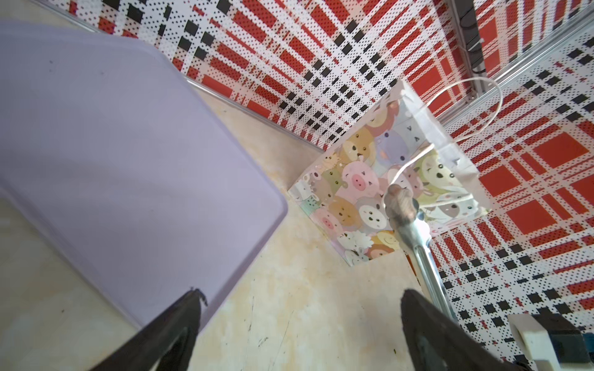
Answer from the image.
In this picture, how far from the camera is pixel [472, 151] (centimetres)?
~68.6 cm
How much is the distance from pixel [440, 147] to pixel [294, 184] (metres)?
~0.257 m
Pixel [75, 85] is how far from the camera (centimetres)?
~25.8 cm
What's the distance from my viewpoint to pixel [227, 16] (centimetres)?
~39.3 cm
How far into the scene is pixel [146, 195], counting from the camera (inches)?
~9.8 in
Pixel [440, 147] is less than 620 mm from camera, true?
yes
